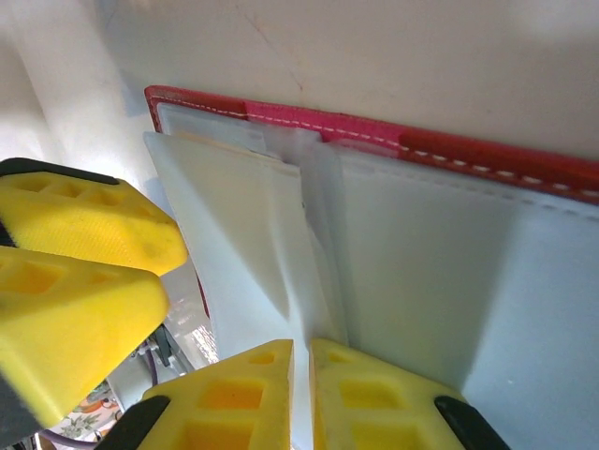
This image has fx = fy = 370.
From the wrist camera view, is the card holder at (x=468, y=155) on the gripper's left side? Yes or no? no
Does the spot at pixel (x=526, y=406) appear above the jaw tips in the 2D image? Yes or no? no
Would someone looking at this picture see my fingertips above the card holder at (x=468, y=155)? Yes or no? no
